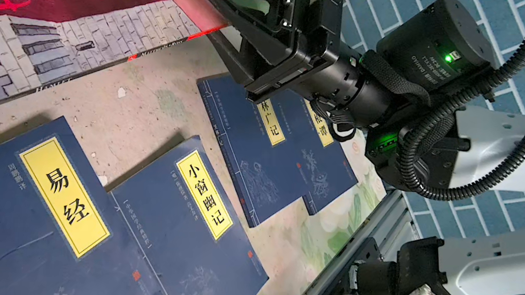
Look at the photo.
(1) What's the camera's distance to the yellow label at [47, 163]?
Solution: 28.6 cm
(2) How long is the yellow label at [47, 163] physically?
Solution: 9.1 cm
